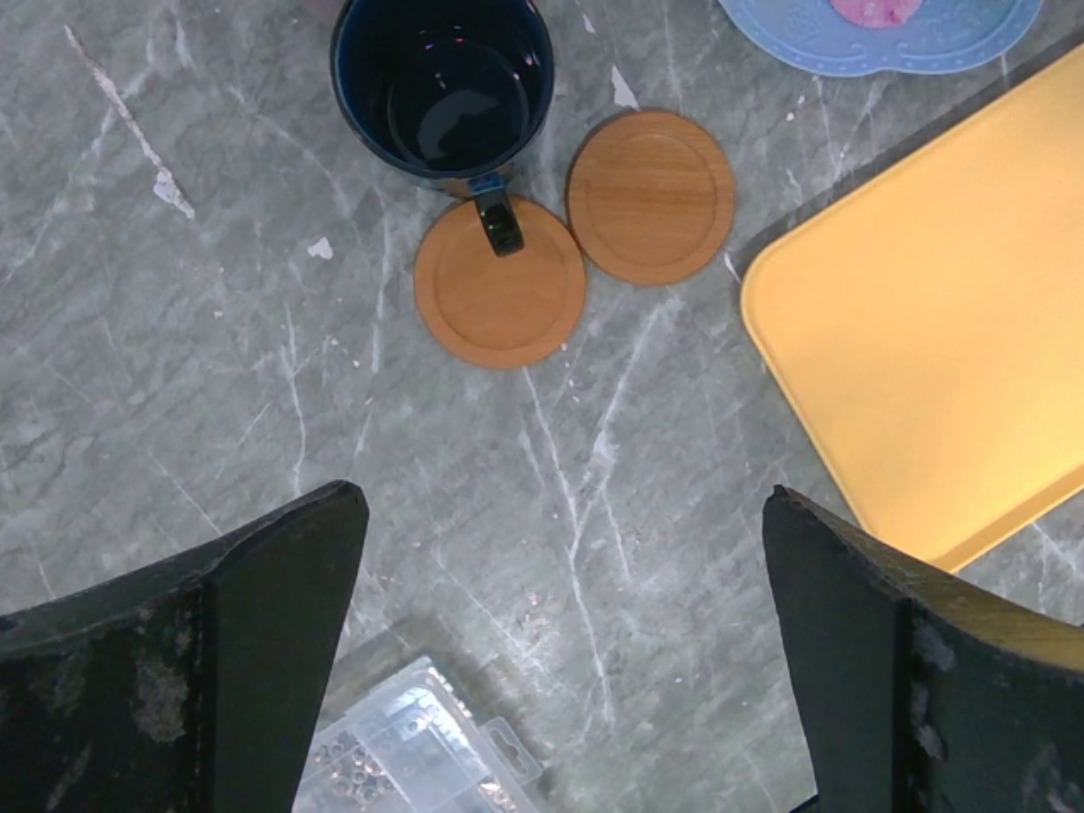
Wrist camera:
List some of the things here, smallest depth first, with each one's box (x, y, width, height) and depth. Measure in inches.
1. dark blue mug: [330, 0, 224, 256], 14.7 in
2. round wooden coaster: [567, 112, 168, 173], 15.2 in
3. round wooden coaster: [415, 196, 171, 172], 15.2 in
4. clear plastic container: [293, 657, 249, 156], 15.3 in

